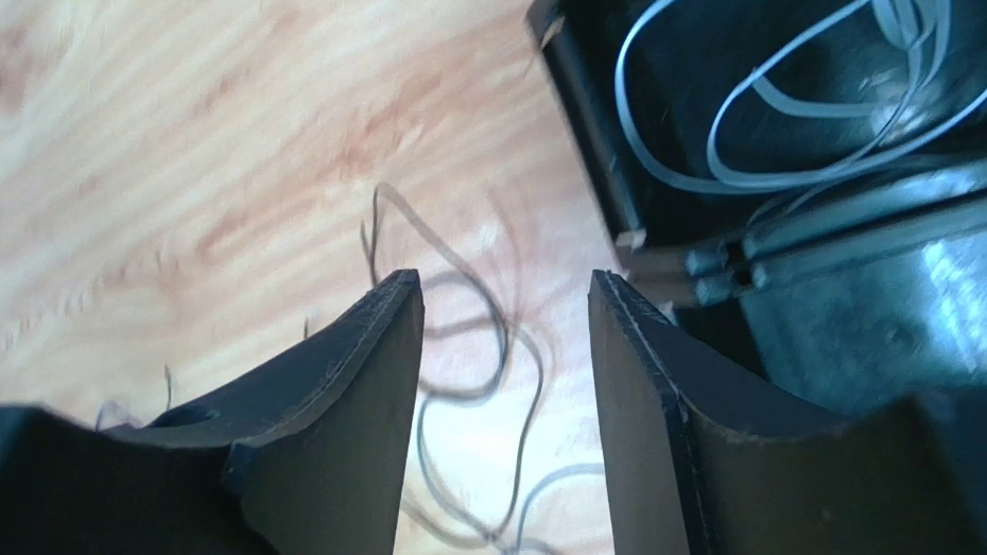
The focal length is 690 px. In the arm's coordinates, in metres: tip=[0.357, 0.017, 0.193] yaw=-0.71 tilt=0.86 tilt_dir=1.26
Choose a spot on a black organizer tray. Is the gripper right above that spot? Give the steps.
Black organizer tray: pixel (983, 266)
Spot straight below the gripper: (650, 212)
Gap right in the picture ≈ 0.120 m
Gap up in the picture ≈ -0.020 m
Picture right, in the arm's axes = (cos(yaw), sin(yaw)) = (cos(-0.71), sin(-0.71)) = (0.758, -0.652)
Picture up, in the arm's axes = (-sin(yaw), cos(yaw)) = (0.652, 0.758)
Move = gap right × picture right + gap up × picture up = 0.120 × (0.758, -0.652) + (-0.020) × (0.652, 0.758) = (0.078, -0.093) m
Goal = tip + move = (0.357, 0.017) + (0.078, -0.093) = (0.435, -0.076) m
Length of the move = √(0.078² + (-0.093)²) = 0.121 m
Lined up (within 0.02 m)? 0.121 ≥ 0.02, so no
